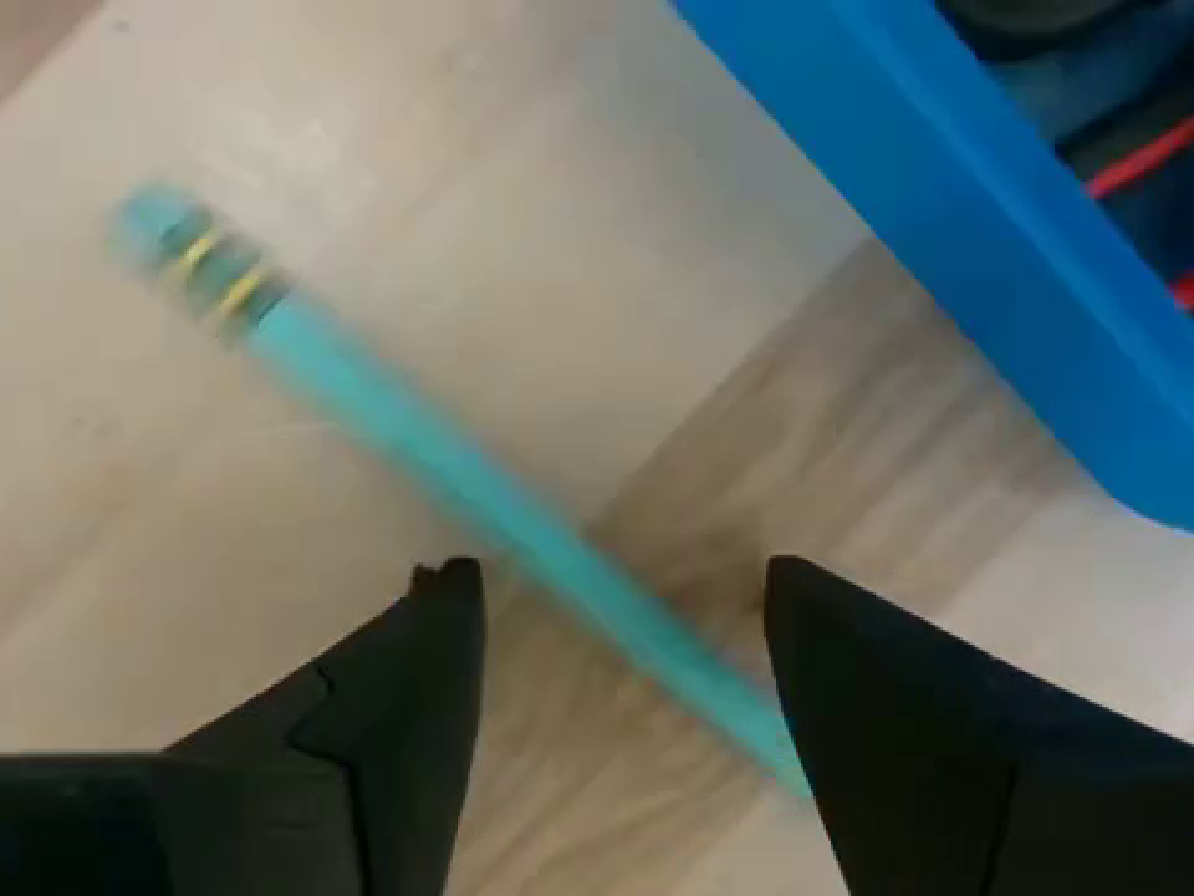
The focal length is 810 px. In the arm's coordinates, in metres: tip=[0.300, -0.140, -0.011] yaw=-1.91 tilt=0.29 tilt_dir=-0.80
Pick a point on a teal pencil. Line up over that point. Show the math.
Teal pencil: at (297, 339)
Where the gripper would land: (610, 585)
Gap right in the image ≈ -0.042 m
Gap up in the image ≈ 0.035 m
Image right, in the arm's axes = (cos(yaw), sin(yaw)) = (cos(-1.91), sin(-1.91)) = (-0.333, -0.943)
Image up, in the arm's axes = (-sin(yaw), cos(yaw)) = (0.943, -0.333)
Move = gap right × image right + gap up × image up = -0.042 × (-0.333, -0.943) + 0.035 × (0.943, -0.333) = (0.047, 0.028) m
Target = tip + move = (0.300, -0.140) + (0.047, 0.028) = (0.347, -0.112) m
Distance to move = √(0.047² + 0.028²) = 0.055 m
Lined up before the move (within 0.02 m)? 0.055 ≥ 0.02, so no
